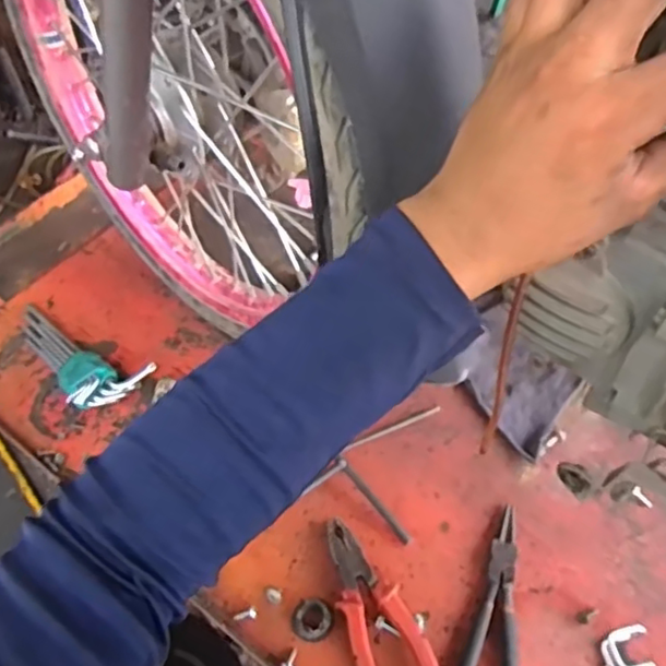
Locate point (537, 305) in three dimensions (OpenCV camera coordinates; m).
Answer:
(0.106, -0.014, 0.361)

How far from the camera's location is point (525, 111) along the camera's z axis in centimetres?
25.2

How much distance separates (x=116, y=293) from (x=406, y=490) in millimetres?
435

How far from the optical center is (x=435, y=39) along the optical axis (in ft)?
1.230

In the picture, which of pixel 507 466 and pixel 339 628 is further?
pixel 507 466

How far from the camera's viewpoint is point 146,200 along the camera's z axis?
820 mm

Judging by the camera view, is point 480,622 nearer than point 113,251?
Yes

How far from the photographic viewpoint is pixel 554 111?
24.4cm

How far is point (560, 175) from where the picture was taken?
0.251 metres

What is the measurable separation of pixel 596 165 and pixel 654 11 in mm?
52

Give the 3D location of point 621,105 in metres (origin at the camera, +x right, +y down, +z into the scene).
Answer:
(0.098, -0.077, 0.235)

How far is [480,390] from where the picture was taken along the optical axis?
2.371ft

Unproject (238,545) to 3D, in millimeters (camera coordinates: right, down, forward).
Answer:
(-48, 108, 349)

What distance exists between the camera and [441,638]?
57.3cm

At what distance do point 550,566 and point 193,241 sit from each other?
0.501 meters

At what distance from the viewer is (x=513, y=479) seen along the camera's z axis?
0.661 m

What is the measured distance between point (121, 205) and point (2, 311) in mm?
202

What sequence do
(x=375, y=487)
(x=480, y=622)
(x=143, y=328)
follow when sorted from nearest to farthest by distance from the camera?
(x=480, y=622) → (x=375, y=487) → (x=143, y=328)

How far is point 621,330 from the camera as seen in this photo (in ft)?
1.157

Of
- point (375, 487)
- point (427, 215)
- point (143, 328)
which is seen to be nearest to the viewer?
point (427, 215)

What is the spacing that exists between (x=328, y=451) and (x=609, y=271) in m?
0.163

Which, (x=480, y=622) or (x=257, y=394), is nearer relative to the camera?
(x=257, y=394)

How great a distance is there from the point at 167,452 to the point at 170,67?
0.392m
